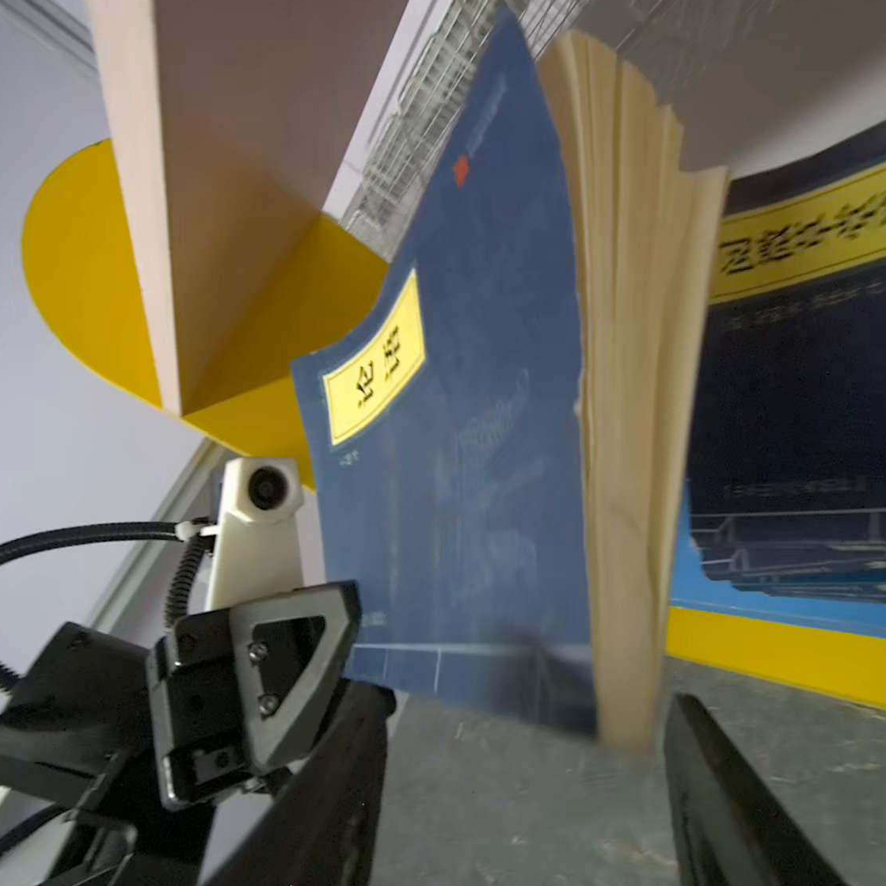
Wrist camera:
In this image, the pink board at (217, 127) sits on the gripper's left.
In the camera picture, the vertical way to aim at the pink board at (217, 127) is up.
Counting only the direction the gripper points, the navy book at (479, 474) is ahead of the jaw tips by 4 centimetres.
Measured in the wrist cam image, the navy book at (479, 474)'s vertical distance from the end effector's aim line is 2 centimetres up.
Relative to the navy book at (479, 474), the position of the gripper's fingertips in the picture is lower.
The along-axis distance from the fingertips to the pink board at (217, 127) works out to 10 centimetres.
